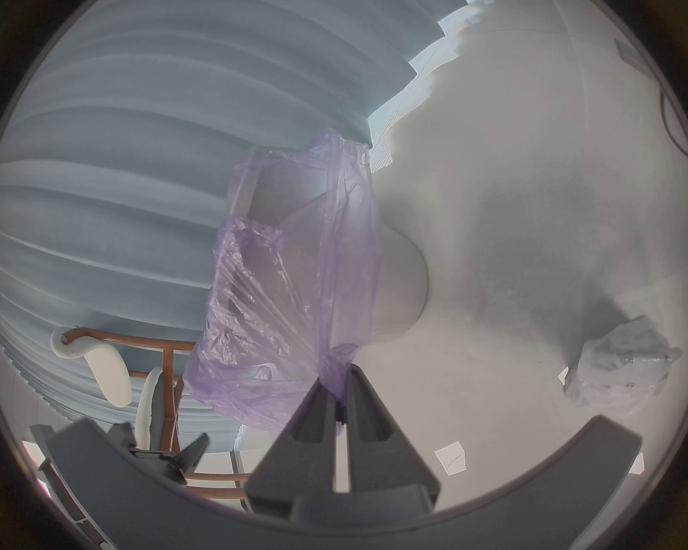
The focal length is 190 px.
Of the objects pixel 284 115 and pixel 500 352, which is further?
pixel 284 115

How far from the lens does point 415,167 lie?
11.86 inches

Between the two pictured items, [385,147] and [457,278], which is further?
[385,147]

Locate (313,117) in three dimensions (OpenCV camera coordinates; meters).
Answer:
(-0.061, -0.318, 0.303)

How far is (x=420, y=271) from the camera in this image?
24.1cm

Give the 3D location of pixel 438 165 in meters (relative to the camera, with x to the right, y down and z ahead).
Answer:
(0.158, -0.183, 0.260)

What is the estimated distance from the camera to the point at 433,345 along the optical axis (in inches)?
8.72

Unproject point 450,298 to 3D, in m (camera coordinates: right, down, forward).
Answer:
(0.137, 0.029, 0.216)

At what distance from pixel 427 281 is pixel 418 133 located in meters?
0.304

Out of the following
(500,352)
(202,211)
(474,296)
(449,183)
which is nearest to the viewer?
(500,352)

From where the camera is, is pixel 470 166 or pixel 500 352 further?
pixel 470 166

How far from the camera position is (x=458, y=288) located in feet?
0.690

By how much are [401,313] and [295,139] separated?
389 mm

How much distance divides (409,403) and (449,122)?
1.529 feet

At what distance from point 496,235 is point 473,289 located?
0.236 ft

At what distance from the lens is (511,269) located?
6.27 inches

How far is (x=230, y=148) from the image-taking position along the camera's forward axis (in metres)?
0.303

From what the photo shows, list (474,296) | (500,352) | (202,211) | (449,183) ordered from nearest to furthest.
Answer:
(500,352)
(474,296)
(449,183)
(202,211)

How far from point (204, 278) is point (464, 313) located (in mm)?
547

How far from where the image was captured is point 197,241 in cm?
39.5

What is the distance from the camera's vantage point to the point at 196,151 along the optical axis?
0.889 feet

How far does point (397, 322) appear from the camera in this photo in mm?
227

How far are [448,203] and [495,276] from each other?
12.7 cm
